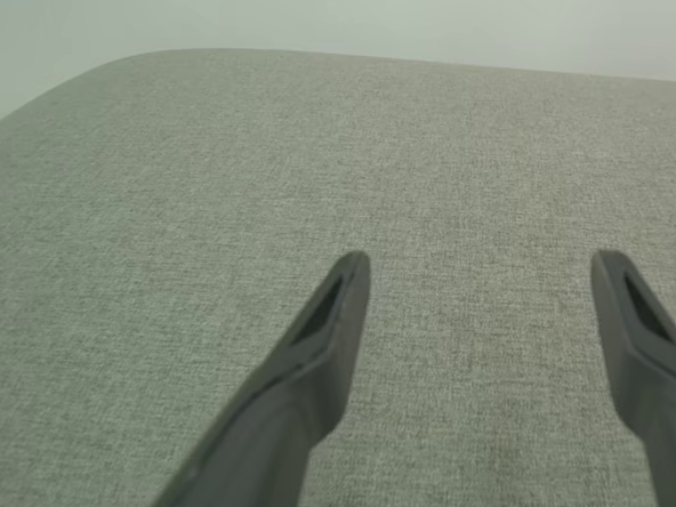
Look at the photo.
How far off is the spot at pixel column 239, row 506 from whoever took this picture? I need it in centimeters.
6.8 cm
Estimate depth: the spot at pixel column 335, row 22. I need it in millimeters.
588 mm
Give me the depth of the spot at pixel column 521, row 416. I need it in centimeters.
17.4 cm
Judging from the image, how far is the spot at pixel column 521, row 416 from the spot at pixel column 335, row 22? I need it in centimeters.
51.4 cm
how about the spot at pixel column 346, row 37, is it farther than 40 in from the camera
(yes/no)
no
